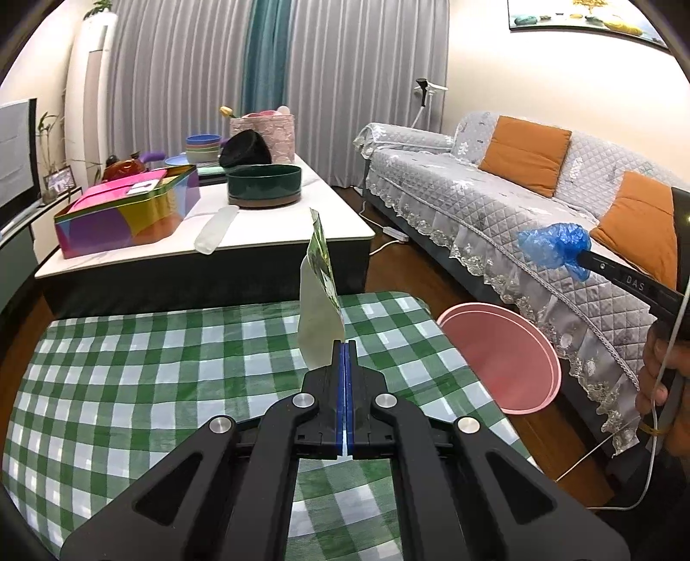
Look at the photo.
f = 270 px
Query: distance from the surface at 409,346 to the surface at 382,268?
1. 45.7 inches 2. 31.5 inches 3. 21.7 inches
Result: 2
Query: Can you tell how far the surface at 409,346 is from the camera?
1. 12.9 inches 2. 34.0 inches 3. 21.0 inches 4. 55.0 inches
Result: 1
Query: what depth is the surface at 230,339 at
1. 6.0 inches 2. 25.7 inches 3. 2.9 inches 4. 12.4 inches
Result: 4
